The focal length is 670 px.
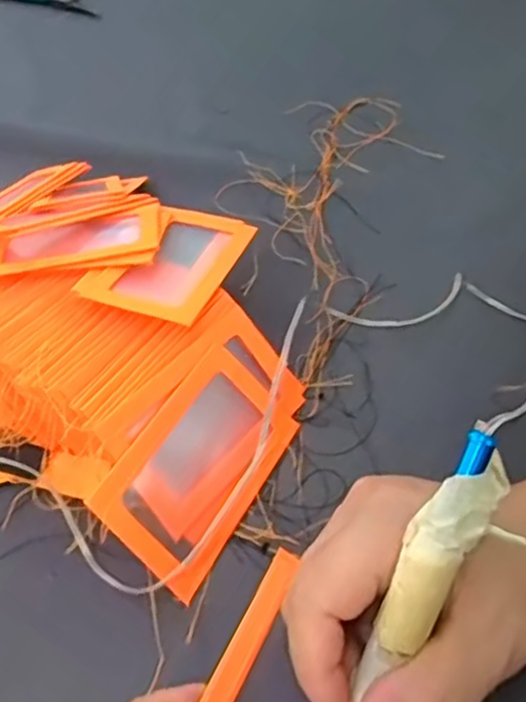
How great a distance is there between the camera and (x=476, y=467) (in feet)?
0.727

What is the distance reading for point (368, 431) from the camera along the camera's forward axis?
359 millimetres

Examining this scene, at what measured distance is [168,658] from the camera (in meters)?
0.286

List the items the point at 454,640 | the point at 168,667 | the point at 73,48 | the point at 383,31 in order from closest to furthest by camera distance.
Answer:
the point at 454,640 → the point at 168,667 → the point at 73,48 → the point at 383,31

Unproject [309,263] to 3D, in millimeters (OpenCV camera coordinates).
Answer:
(30, -59, 445)

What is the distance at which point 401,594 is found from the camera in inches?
8.95

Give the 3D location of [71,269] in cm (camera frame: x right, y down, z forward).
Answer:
(-10.8, -4.6, 36.3)

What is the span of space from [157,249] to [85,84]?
0.351m

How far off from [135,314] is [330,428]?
117 mm

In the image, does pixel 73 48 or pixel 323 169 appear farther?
pixel 73 48

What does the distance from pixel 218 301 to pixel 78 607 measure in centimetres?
16.0

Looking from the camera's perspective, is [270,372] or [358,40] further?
[358,40]

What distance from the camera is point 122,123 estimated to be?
550mm

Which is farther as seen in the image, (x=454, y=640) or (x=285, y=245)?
(x=285, y=245)

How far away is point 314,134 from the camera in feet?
1.793

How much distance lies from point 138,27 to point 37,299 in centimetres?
46.4

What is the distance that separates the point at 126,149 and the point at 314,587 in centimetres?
40.7

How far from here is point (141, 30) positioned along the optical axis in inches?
26.76

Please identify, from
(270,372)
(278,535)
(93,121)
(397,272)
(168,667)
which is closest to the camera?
(168,667)

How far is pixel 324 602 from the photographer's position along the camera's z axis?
230 mm

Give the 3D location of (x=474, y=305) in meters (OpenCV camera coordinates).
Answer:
(0.126, -0.029, 0.413)

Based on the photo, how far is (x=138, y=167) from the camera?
52.5cm

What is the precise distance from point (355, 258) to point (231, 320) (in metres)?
0.126
